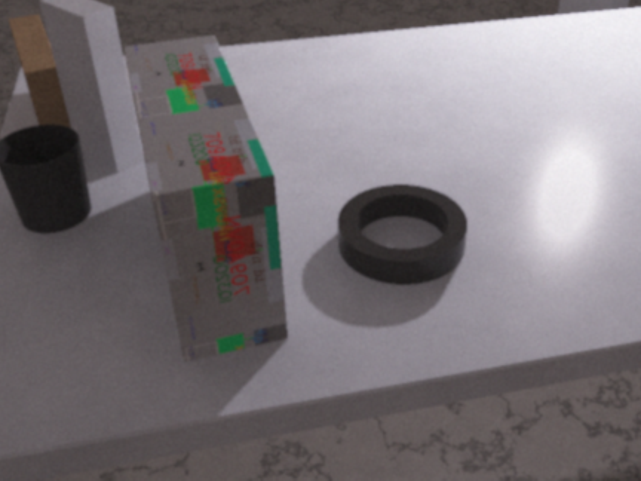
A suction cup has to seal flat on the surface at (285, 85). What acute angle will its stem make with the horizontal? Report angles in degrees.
90
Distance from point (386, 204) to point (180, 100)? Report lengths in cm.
20.6
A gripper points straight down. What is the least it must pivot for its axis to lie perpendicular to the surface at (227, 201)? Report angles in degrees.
90
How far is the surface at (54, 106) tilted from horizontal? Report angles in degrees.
90
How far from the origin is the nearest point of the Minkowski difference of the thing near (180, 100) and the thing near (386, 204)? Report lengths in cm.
6.5
